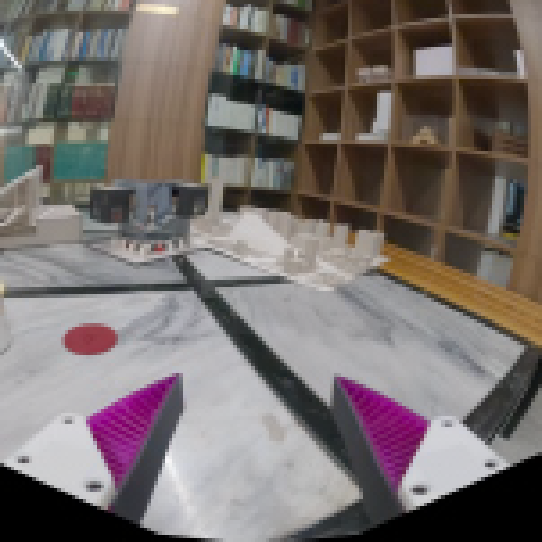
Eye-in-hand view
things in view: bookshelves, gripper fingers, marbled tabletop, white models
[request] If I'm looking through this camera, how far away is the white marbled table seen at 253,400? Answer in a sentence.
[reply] The white marbled table seen at 253,400 sits about 0.36 meters away.
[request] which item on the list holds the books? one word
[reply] Bookshelves
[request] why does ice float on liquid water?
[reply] Ice floats because it is less dense than liquid water.
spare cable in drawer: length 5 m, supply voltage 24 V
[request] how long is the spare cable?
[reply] The spare cable is 5 m long.
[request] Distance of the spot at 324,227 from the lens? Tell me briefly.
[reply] Close to 1.21 meters.
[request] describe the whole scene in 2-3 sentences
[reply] A white and grey marbled tabletop with dark strips fills the foreground, with a flat red disc on the left and two gripper fingers reaching in from the bottom. Pale building-like models sit toward the back of the table. Behind them are wooden shelves, some filled with books and others holding small white objects.
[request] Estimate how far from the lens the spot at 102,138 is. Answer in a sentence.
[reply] The depth is 1.99 meters.
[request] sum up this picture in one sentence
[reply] A gripper with two magenta-lined fingers is over a marbled surface with a red disc on it, with white architectural-looking models and bookshelves behind.
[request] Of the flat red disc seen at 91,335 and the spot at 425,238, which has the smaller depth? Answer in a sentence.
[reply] I'd say the flat red disc seen at 91,335.
